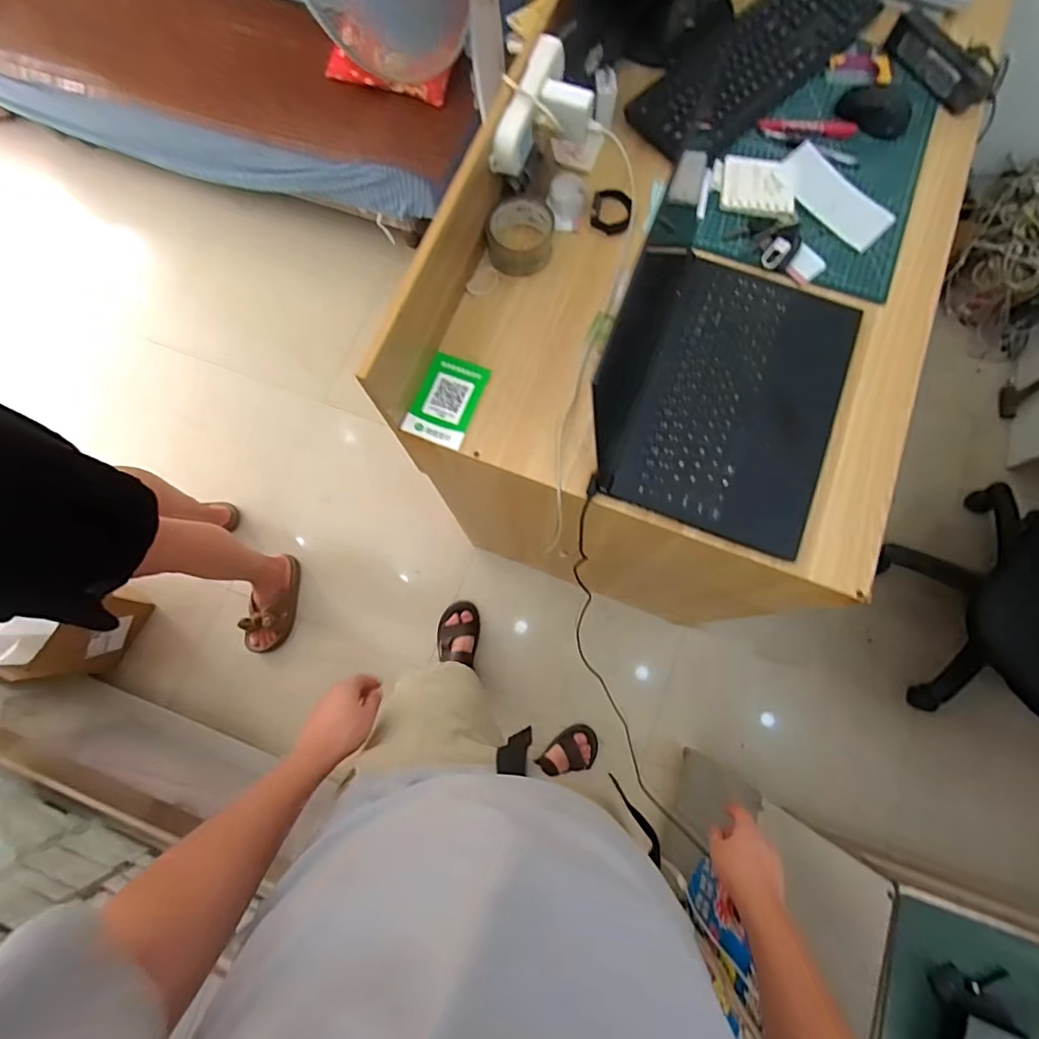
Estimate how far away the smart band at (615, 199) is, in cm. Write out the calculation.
Edge pixels: (611, 188), (611, 236)
True size ≈ 6.7 cm
Size in the image = 236 − 188 = 48 px
Focal length ≈ 510 px
Distance from the camera = focal length × true size / size in the image = 510 × 6.7 / 48 = 71.2 cm
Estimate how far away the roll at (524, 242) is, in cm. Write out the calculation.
Edge pixels: (520, 197), (520, 277)
True size ≈ 11.0 cm
Size in the image = 277 − 197 = 80 px
Distance from the camera = focal length × true size / size in the image = 510 × 11.0 / 80 = 70.1 cm
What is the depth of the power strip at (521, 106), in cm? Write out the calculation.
Edge pixels: (556, 36), (496, 174)
True size ≈ 18.6 cm
Size in the image = √((556 − 496)² + (174 − 36)²) = 150 px
Distance from the camera = focal length × true size / size in the image = 510 × 18.6 / 150 = 63.2 cm
